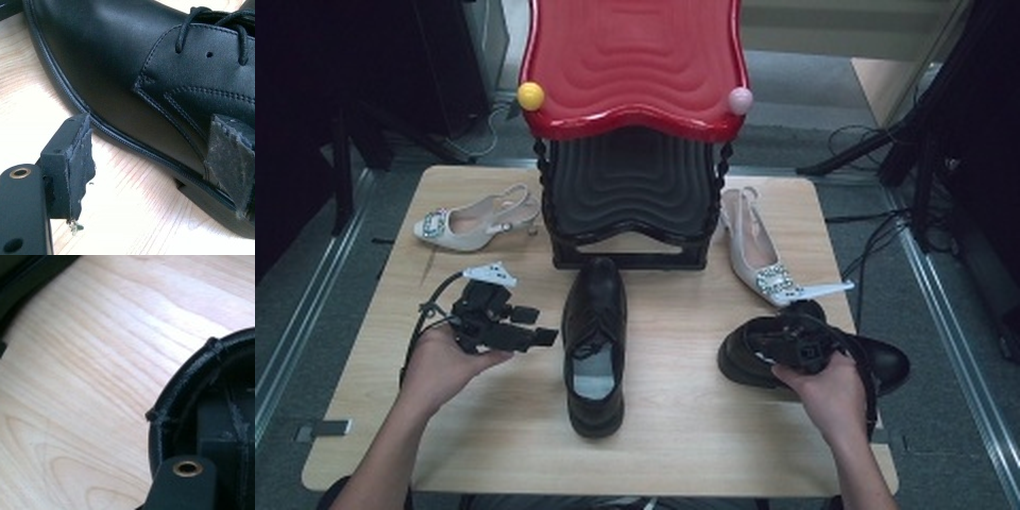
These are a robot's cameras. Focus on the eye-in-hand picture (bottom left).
<question>Which is nearer to the camera, would you say: the collar located at x=179, y=392 or point x=30, y=370?</question>
<answer>the collar located at x=179, y=392</answer>
<question>Distance between point x=30, y=370 and the collar located at x=179, y=392 please
A rough figure will do. Say it as you would aloud.</question>
<answer>sixteen centimetres</answer>
<question>Find how much deeper point x=60, y=384 is than point x=219, y=442 in this image. A rough figure will do. Say it as you would aloud.</question>
<answer>fifteen centimetres</answer>
